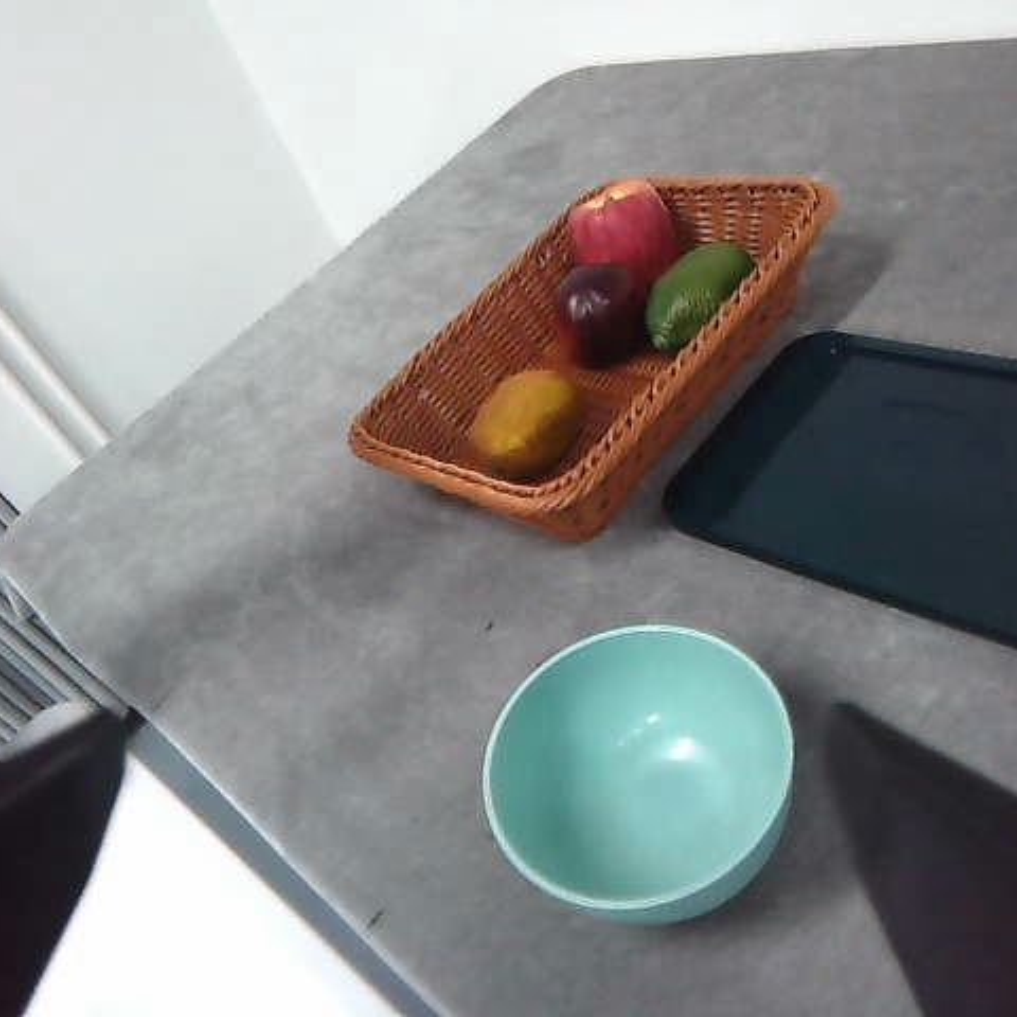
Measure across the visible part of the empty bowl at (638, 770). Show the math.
Physical size ~ 11.8 cm
Edge pixels: (637, 626), (637, 922)
Apparent size = 922 - 626 = 296 px
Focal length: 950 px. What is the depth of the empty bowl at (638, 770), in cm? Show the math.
Depth = focal length * physical size / apparent size = 950 * 11.8 / 296 = 37.9 cm
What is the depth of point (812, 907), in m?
0.354
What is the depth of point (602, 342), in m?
0.600
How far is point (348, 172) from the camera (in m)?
1.400
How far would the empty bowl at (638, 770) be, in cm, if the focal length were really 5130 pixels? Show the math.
Depth = focal length * physical size / apparent size = 5130 * 11.8 / 296 = 204.5 cm
